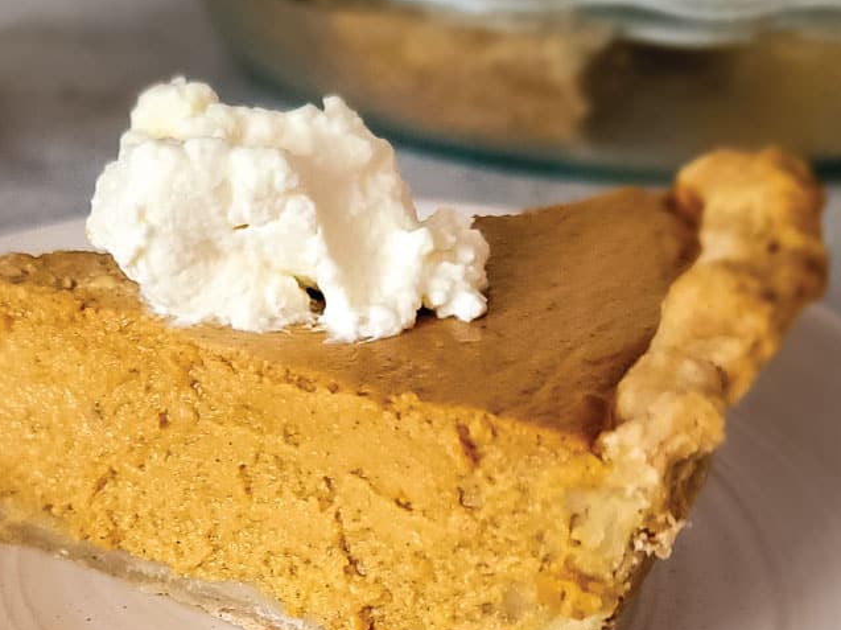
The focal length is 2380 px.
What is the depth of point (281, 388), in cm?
29.9
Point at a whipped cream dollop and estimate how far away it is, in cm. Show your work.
Position in the image: (276, 221)
Opposite edges: (102, 173), (482, 279)
Apparent size = √((482 − 102)² + (279 − 173)²) = 395 px
Physical size ≈ 5.0 cm
Distance = focal length × physical size / apparent size = 2380 × 5.0 / 395 = 30.1 cm
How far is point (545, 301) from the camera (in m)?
0.312
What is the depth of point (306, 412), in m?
0.299
